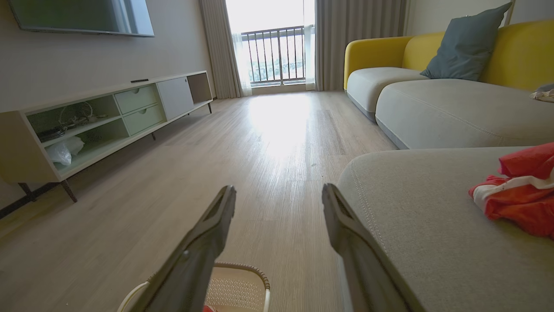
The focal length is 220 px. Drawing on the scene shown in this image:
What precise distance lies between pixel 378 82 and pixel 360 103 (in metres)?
0.33

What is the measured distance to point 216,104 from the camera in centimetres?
318.1

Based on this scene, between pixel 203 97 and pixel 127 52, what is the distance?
2.635 ft

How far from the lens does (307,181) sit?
42.00 inches

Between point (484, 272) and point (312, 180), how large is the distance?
857 mm

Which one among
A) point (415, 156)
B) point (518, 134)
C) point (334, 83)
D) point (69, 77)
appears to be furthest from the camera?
point (334, 83)

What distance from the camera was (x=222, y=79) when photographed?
3455 mm

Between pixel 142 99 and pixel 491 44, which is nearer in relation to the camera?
pixel 491 44

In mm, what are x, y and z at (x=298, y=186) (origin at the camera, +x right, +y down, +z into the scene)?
(105, 148, 1038)

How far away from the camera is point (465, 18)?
1.27 meters

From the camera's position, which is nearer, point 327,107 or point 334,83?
point 327,107

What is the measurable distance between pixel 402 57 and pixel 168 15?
2625mm

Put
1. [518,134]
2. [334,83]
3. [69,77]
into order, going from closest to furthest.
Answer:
[518,134], [69,77], [334,83]

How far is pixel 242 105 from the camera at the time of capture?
113.32 inches

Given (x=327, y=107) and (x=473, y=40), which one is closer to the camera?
(x=473, y=40)

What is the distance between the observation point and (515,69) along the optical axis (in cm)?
98.3

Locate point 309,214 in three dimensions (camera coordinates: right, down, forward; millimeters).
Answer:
(129, 231, 852)

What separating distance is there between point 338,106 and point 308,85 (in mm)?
1262

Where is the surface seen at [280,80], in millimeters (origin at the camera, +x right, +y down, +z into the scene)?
(54, -1227, 3569)

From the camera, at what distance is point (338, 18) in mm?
3001

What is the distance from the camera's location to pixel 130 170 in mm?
1417

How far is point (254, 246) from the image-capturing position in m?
0.73

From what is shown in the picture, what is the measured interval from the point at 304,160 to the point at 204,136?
102.3cm
